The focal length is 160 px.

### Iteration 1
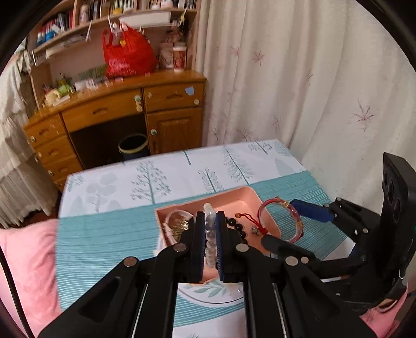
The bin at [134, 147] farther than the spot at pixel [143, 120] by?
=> 26.8 centimeters
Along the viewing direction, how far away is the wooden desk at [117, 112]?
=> 71.5 centimeters

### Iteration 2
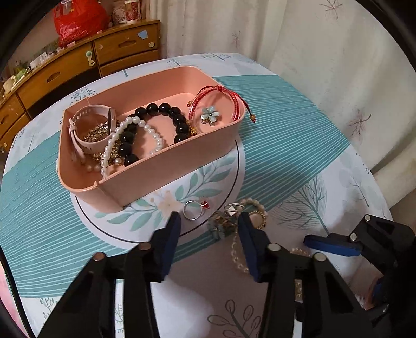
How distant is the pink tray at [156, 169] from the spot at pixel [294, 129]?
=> 20.0 centimeters

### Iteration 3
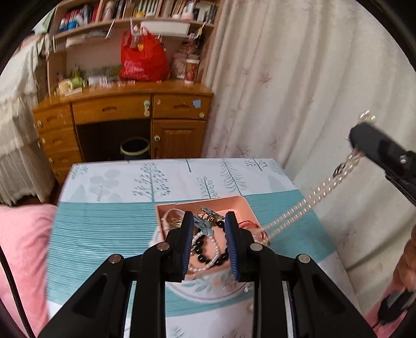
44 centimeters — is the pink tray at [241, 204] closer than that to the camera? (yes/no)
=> Yes
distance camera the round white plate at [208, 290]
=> 21.6 centimeters
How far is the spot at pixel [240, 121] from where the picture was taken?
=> 66.1 centimeters
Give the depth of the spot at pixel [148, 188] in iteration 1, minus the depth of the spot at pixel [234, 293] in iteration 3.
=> 10.9 centimeters
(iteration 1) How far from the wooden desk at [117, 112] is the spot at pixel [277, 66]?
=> 78.5 centimeters
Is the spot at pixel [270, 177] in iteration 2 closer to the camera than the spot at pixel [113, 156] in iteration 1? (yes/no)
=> Yes
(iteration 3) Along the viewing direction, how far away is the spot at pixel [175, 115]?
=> 87.6 centimeters
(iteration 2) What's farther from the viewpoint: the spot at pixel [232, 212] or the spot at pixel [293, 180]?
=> The spot at pixel [293, 180]
